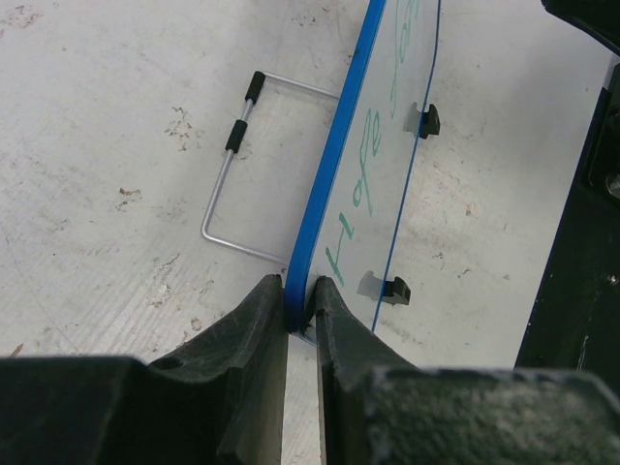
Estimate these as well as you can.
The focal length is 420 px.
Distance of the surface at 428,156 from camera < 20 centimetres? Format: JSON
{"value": false}
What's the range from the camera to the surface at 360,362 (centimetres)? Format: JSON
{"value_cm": 7.6}
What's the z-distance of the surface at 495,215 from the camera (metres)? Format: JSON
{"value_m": 0.397}
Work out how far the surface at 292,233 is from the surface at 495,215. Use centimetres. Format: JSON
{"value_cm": 20.2}
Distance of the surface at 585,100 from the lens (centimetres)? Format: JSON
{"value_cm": 47.1}
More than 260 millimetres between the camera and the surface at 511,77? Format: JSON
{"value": true}
